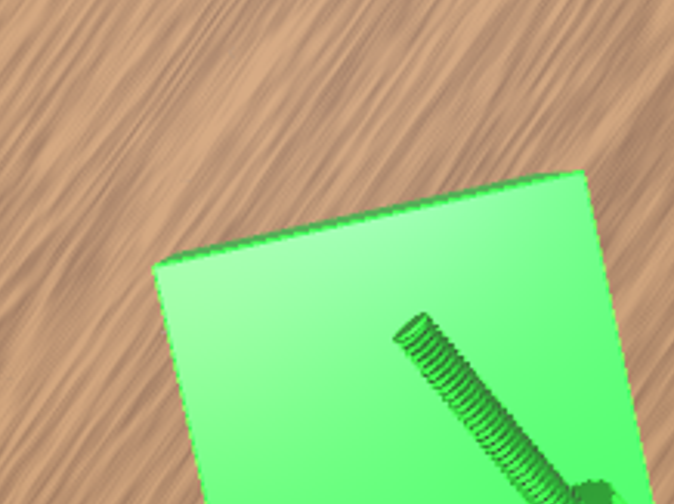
Now find how far the box at (394, 490) is from the point at (242, 137). Use centimetres. Answer in a sentence. From the point at (242, 137) to the box at (394, 490) it is 12.0 cm.
Now find how far the point at (533, 29) is from the point at (17, 63). Use centimetres. Answer in a sentence. From the point at (17, 63) to the point at (533, 29) it is 16.8 cm.
So how far away from us is the box at (394, 490) in this picture, in centimetres? Answer in a sentence. The box at (394, 490) appears at a camera distance of 24.7 cm.
Is the separation between the point at (17, 63) and the camera under 63 cm? Yep
Is the point at (239, 493) farther from the camera than the point at (242, 137)? Nope
Depth reading at the point at (533, 29), in centimetres? Answer in a sentence. From the viewpoint of this photo, the point at (533, 29) is 29.2 cm away.
